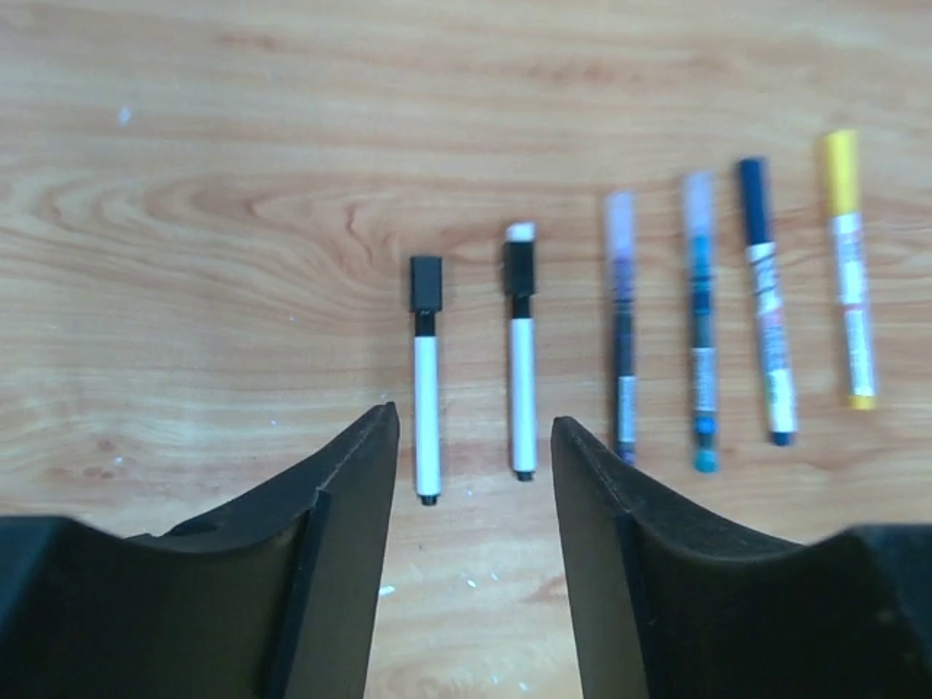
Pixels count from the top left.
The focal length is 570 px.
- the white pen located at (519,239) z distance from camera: 24.3 centimetres
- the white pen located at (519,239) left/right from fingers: right by 1.7 centimetres
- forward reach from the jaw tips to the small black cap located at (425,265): 9.7 centimetres
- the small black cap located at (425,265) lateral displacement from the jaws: left by 2.2 centimetres
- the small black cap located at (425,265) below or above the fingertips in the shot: above
